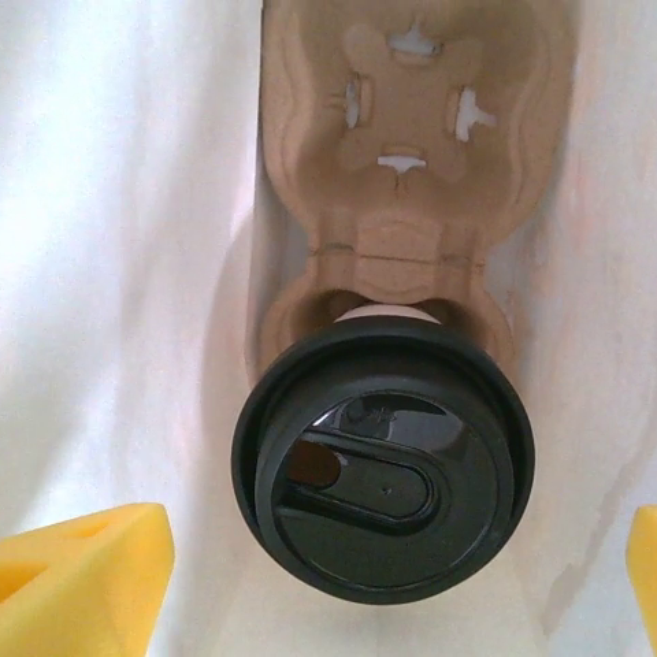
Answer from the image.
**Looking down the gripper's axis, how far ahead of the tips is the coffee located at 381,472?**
4.1cm in the pointing direction.

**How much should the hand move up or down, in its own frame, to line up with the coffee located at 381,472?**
The gripper should go 2.3cm down.

